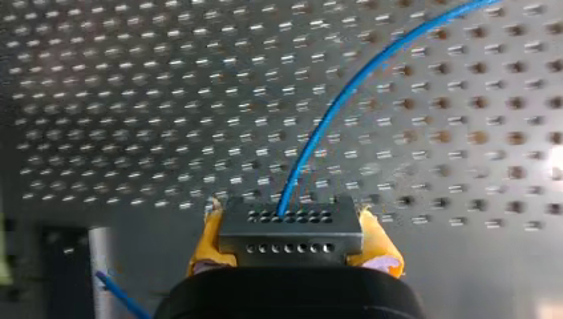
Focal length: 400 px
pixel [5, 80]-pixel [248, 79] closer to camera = Pixel [248, 79]
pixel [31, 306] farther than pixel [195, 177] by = 0.051 m
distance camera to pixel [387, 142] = 0.246 m
